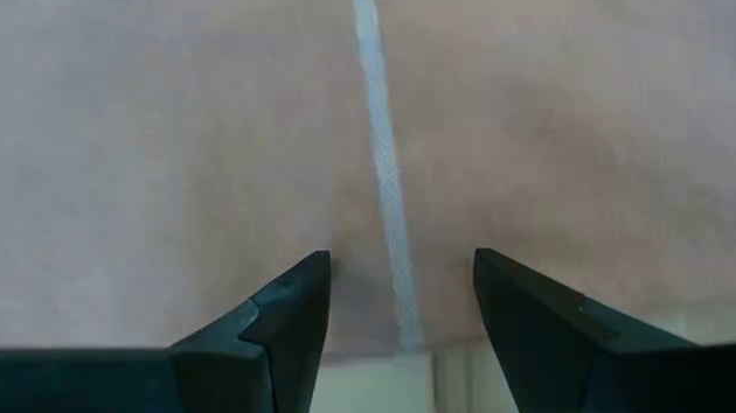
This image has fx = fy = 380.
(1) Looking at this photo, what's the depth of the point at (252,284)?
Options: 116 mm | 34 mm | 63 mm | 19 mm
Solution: 116 mm
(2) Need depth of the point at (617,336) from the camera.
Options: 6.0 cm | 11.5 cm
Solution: 6.0 cm
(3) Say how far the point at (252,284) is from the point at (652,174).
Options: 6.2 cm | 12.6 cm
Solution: 12.6 cm
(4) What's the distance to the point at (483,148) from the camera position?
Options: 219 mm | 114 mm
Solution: 114 mm
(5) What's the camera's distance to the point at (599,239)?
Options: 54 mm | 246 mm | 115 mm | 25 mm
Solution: 115 mm
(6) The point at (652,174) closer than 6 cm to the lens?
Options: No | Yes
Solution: No
